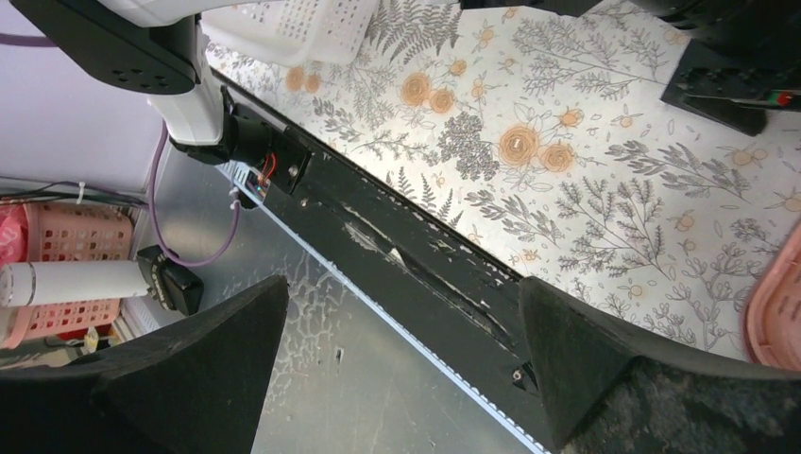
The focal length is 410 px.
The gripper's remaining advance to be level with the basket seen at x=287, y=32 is 15.5 in.
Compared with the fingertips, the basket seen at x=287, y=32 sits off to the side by 5.3 in left.
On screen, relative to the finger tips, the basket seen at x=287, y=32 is higher.
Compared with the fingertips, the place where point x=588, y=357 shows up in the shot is lower.
